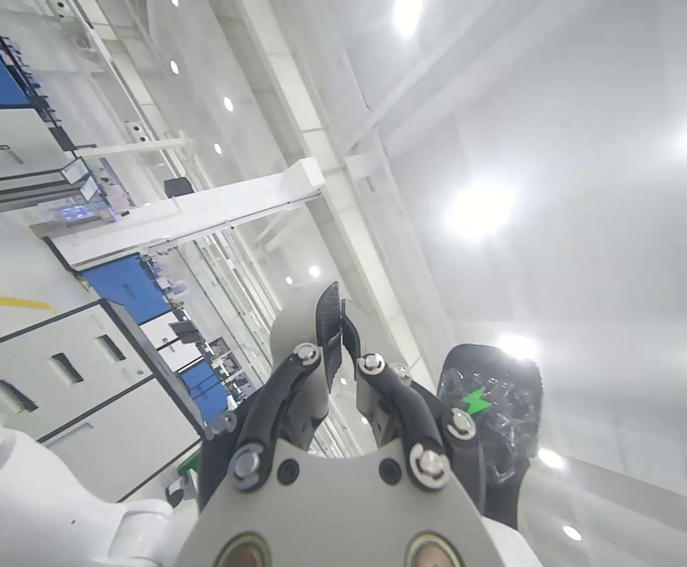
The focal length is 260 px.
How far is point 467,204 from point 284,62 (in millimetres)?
3442

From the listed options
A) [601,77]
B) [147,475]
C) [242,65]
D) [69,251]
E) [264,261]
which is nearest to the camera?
[147,475]

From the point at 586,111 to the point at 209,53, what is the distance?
5392 mm

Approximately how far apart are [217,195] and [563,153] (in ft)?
16.49

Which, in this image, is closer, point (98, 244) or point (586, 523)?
point (98, 244)

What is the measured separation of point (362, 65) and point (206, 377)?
5.71 metres

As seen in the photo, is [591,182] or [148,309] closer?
[591,182]

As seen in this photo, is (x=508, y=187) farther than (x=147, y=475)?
Yes

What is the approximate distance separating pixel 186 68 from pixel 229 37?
49.45 inches

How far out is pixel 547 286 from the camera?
3.45 m

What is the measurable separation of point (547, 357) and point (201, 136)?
766.4cm

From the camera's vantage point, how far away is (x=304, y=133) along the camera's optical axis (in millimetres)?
3777

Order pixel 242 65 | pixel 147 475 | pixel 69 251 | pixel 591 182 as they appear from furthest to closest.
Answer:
pixel 242 65 > pixel 69 251 > pixel 591 182 > pixel 147 475

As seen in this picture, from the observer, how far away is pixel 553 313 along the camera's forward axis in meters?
3.57

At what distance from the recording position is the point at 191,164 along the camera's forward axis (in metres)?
4.78

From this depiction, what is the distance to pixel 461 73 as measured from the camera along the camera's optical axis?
9.609 ft

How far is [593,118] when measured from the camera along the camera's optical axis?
2.39m

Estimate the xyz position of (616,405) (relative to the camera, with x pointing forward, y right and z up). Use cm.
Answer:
(352.5, 417.0, -159.6)

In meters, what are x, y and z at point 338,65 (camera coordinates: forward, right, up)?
(3.471, -0.040, 3.408)

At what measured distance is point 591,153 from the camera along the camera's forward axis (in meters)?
2.54

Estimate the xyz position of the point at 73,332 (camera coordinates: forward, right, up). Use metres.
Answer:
(0.850, -0.961, -0.115)

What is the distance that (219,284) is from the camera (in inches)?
254.11

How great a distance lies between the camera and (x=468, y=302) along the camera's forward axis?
4.36 m
